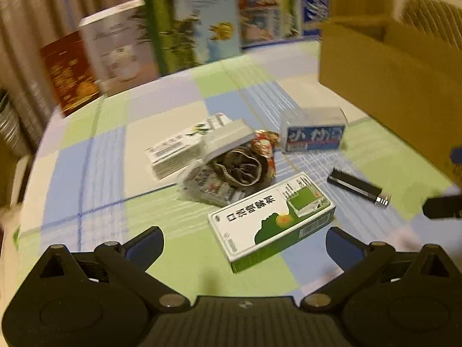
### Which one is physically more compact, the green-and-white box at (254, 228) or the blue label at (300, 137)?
The blue label

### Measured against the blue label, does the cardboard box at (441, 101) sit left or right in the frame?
Right

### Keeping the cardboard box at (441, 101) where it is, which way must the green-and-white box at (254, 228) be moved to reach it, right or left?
Right

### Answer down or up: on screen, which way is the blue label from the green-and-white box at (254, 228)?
Up

